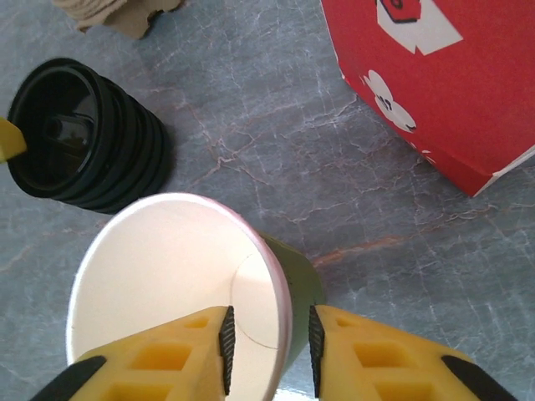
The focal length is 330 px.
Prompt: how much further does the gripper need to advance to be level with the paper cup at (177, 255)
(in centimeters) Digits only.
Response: 5.3

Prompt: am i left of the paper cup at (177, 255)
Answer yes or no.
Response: no

